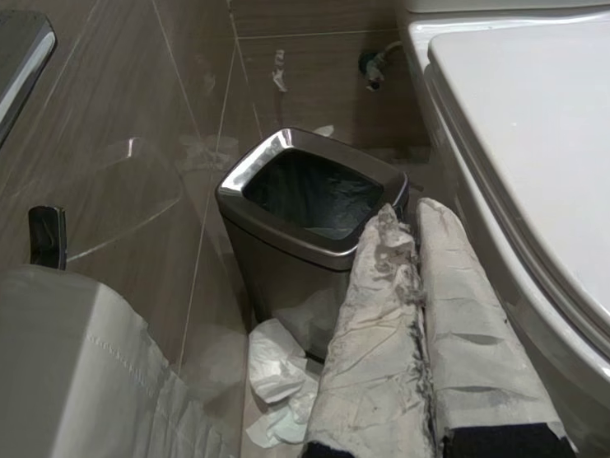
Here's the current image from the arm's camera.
For my depth test, please say which of the spot at pixel <62, 142> and the spot at pixel <310, 26> is the farther object. Use a full sentence.
Of the two, the spot at pixel <62, 142> and the spot at pixel <310, 26>, the farther is the spot at pixel <310, 26>.

For my depth test, please say which of the spot at pixel <520, 189> and the spot at pixel <314, 81> is the farther object. Use a full sentence.
Of the two, the spot at pixel <520, 189> and the spot at pixel <314, 81>, the farther is the spot at pixel <314, 81>.

For my depth test, please say which of the spot at pixel <537, 318> and the spot at pixel <576, 95> is the farther object. Use a full sentence.
Of the two, the spot at pixel <537, 318> and the spot at pixel <576, 95>, the farther is the spot at pixel <576, 95>.

Camera distance of the spot at pixel <494, 204>? Use a full sentence.
The spot at pixel <494, 204> is at a depth of 47.3 cm.

